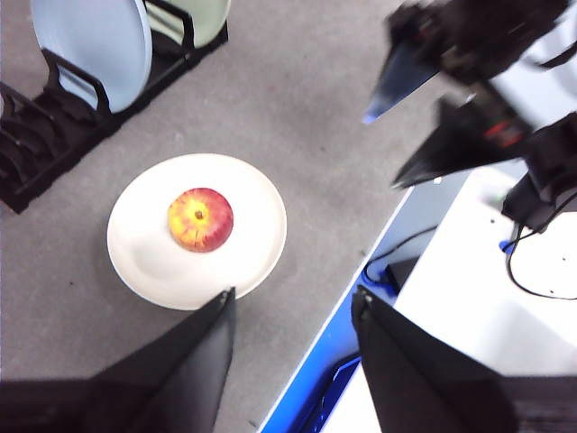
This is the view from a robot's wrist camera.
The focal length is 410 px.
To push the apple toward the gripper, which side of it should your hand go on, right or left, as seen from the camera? left
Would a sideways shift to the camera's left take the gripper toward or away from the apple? toward
